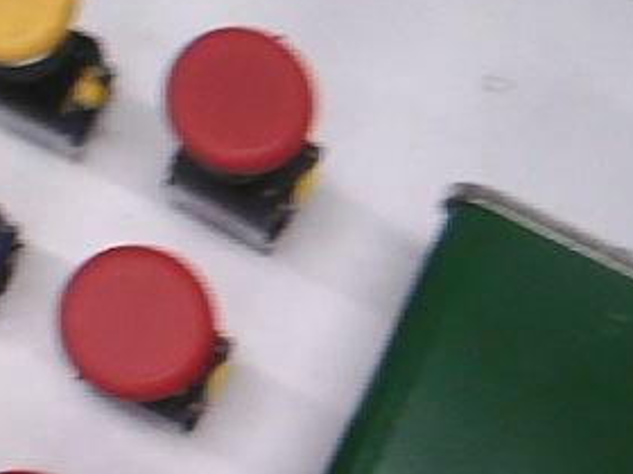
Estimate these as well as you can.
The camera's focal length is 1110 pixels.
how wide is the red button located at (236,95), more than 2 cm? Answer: yes
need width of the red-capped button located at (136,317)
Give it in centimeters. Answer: roughly 3.6 cm
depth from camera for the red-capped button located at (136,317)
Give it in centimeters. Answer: roughly 26.2 cm
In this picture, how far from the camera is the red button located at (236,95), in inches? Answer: roughly 10.8 in
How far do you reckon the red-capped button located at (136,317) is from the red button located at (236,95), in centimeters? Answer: roughly 6.1 cm
